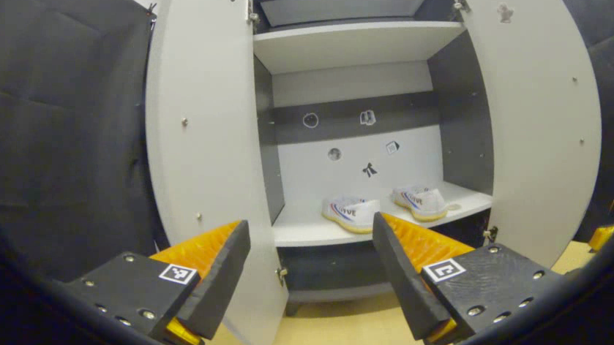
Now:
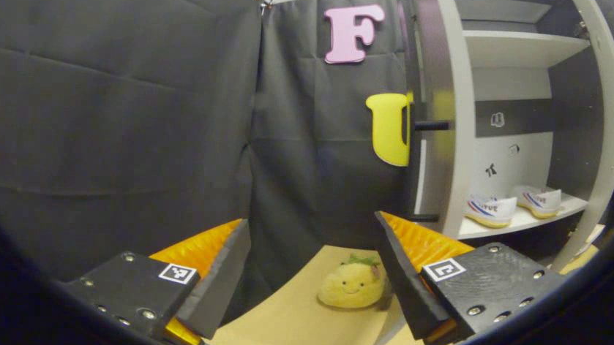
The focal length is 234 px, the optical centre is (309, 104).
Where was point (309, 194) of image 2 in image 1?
hidden
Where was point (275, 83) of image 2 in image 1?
hidden
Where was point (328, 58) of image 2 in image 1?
hidden
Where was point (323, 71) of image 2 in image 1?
hidden
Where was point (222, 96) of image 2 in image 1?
[108, 113]
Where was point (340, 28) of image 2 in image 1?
hidden
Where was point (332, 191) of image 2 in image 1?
hidden
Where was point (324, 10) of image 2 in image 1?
hidden
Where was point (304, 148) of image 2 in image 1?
hidden
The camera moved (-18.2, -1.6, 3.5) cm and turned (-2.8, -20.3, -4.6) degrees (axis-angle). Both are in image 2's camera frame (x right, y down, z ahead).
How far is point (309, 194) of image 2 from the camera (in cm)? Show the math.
Match in image 1: hidden, so can't triangulate
Depth: about 98.2 cm
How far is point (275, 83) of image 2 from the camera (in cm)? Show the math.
Match in image 1: hidden, so can't triangulate
Depth: about 110.8 cm
